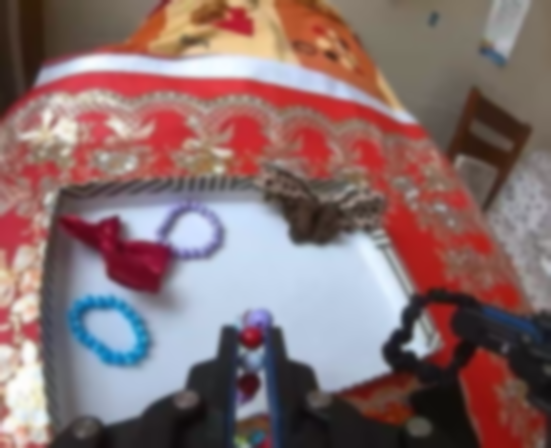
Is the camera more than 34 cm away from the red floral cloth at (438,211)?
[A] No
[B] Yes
[B] Yes
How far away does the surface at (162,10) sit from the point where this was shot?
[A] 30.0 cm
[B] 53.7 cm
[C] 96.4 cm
[B] 53.7 cm
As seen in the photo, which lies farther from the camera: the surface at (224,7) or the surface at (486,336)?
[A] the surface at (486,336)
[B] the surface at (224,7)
[B] the surface at (224,7)
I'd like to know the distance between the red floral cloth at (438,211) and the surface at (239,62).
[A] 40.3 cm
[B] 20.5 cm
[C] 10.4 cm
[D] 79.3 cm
[A] 40.3 cm
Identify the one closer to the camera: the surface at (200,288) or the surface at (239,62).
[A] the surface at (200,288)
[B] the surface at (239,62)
[A] the surface at (200,288)
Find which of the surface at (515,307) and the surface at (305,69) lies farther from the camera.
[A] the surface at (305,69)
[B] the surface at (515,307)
[A] the surface at (305,69)
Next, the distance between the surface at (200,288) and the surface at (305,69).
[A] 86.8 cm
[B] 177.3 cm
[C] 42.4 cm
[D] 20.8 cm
[C] 42.4 cm
